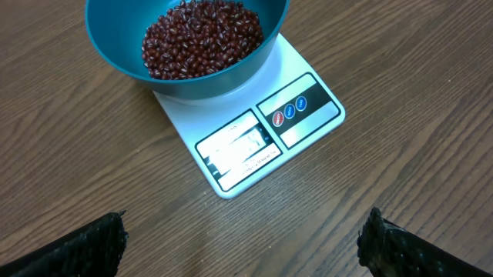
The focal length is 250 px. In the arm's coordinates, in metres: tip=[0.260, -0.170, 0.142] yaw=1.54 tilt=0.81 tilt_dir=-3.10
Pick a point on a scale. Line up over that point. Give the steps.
Scale: pixel (247, 128)
Where the gripper would land: (258, 230)
Error right in the picture ≈ -0.009 m
Error up in the picture ≈ 0.095 m
Picture right, in the arm's axes = (cos(yaw), sin(yaw)) = (cos(1.54), sin(1.54)) = (0.031, 1.000)
Picture up, in the arm's axes = (-sin(yaw), cos(yaw)) = (-1.000, 0.031)
Move = error right × picture right + error up × picture up = -0.009 × (0.031, 1.000) + 0.095 × (-1.000, 0.031) = (-0.095, -0.006) m
New position = tip + move = (0.260, -0.170) + (-0.095, -0.006) = (0.165, -0.176) m
Length of the move = √((-0.095)² + (-0.006)²) = 0.095 m
Lined up before moving (within 0.02 m)? 0.095 ≥ 0.02, so no
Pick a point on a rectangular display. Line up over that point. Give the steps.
Rectangular display: pixel (239, 148)
Where the gripper would land: (258, 230)
Error right in the picture ≈ -0.017 m
Error up in the picture ≈ 0.075 m
Picture right, in the arm's axes = (cos(yaw), sin(yaw)) = (cos(1.54), sin(1.54)) = (0.031, 1.000)
Picture up, in the arm's axes = (-sin(yaw), cos(yaw)) = (-1.000, 0.031)
Move = error right × picture right + error up × picture up = -0.017 × (0.031, 1.000) + 0.075 × (-1.000, 0.031) = (-0.076, -0.015) m
New position = tip + move = (0.260, -0.170) + (-0.076, -0.015) = (0.184, -0.185) m
Length of the move = √((-0.076)² + (-0.015)²) = 0.077 m
Lined up before moving (within 0.02 m)? 0.077 ≥ 0.02, so no
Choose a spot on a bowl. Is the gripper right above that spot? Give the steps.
Bowl: pixel (119, 18)
Where the gripper would land: (258, 230)
Error right in the picture ≈ -0.128 m
Error up in the picture ≈ 0.186 m
Picture right, in the arm's axes = (cos(yaw), sin(yaw)) = (cos(1.54), sin(1.54)) = (0.031, 1.000)
Picture up, in the arm's axes = (-sin(yaw), cos(yaw)) = (-1.000, 0.031)
Move = error right × picture right + error up × picture up = -0.128 × (0.031, 1.000) + 0.186 × (-1.000, 0.031) = (-0.190, -0.122) m
New position = tip + move = (0.260, -0.170) + (-0.190, -0.122) = (0.070, -0.292) m
Length of the move = √((-0.190)² + (-0.122)²) = 0.226 m
Lined up (within 0.02 m)? 0.226 ≥ 0.02, so no
